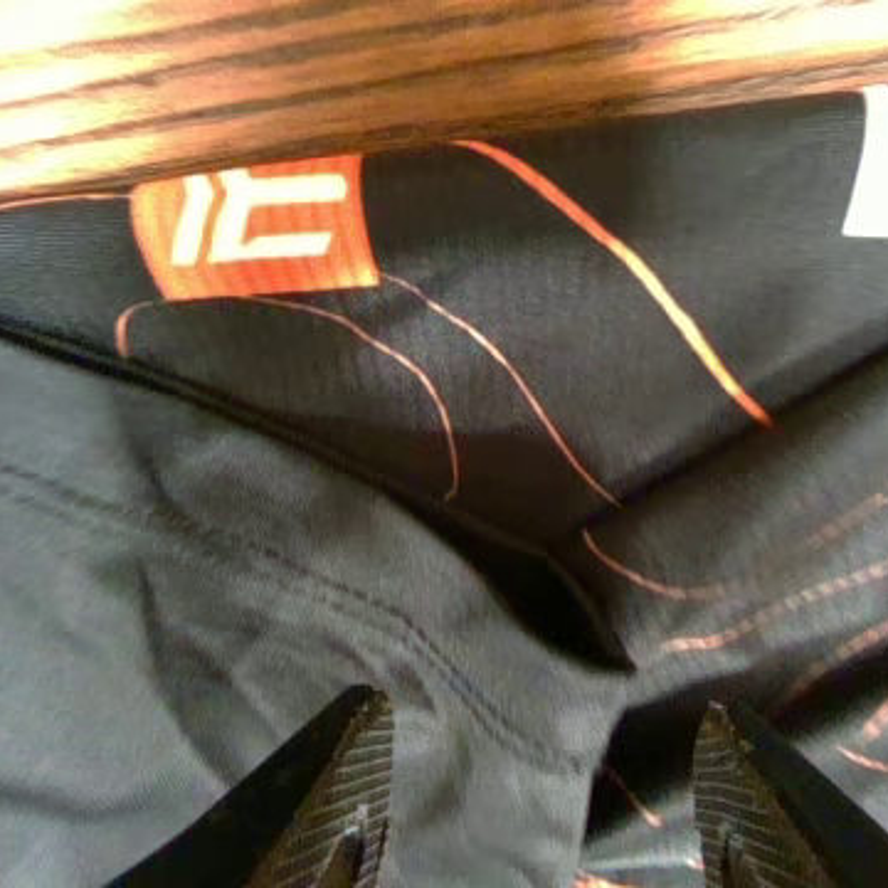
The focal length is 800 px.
The side of the gripper that the garment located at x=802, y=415 is on is the right.
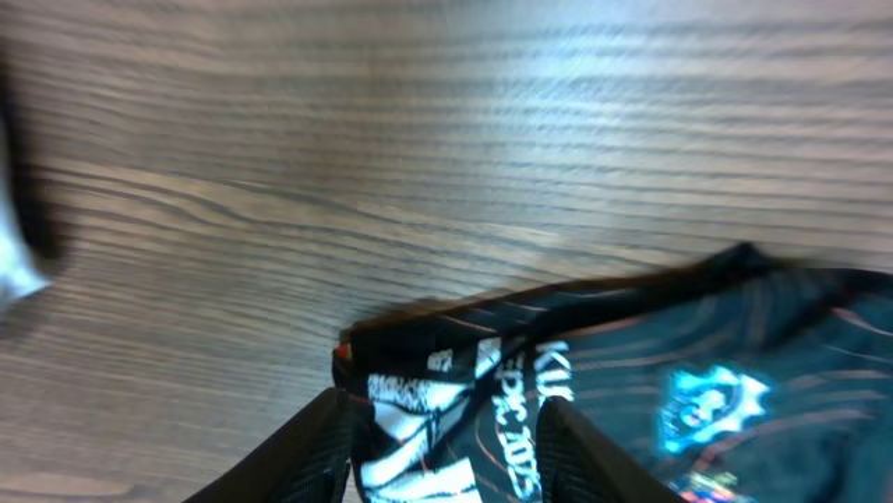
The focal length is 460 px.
The side of the gripper that the garment located at x=702, y=351 is on is the right.
